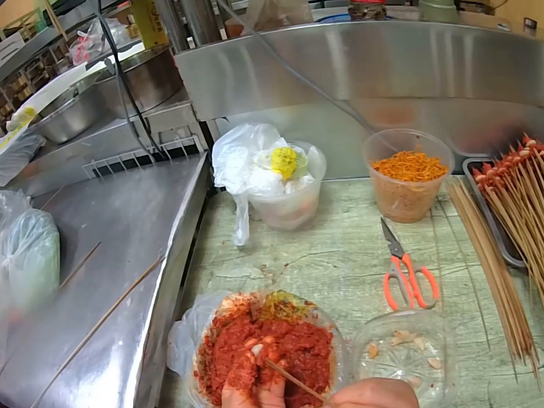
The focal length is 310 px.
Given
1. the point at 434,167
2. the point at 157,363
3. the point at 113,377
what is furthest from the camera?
the point at 434,167

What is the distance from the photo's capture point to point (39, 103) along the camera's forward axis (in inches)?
40.66

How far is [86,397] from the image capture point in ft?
1.048

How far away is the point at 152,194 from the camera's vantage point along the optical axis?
60.1 centimetres

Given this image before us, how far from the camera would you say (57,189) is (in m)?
0.774

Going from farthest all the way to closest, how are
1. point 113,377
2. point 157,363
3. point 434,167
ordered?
point 434,167 > point 157,363 > point 113,377

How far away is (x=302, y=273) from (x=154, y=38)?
793mm

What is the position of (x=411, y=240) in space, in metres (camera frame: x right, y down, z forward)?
(0.259, 0.061, 0.539)

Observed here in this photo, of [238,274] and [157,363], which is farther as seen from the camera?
[238,274]

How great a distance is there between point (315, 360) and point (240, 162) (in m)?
0.334

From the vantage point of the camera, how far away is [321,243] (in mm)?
576

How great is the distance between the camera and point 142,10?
0.731 m

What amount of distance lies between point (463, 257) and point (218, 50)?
56.7 cm

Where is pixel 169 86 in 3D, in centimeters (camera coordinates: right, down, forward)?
(-22.4, -26.4, 63.0)

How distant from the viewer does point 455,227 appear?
1.766 ft

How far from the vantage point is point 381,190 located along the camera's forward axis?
54.7cm

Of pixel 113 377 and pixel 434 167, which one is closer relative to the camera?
pixel 113 377

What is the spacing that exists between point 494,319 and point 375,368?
223 mm

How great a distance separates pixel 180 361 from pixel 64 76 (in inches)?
54.63

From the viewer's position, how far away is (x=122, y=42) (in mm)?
2076

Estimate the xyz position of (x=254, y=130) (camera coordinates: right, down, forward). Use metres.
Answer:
(-0.034, -0.138, 0.579)

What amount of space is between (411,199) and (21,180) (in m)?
1.138
